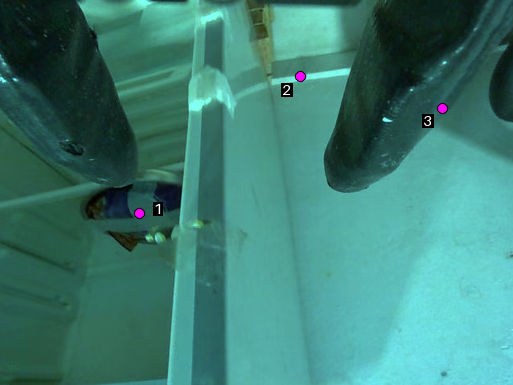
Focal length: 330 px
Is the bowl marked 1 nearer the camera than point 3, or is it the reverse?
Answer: point 3
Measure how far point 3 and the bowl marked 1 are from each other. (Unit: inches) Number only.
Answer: 14.3
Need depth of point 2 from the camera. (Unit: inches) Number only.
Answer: 36.5
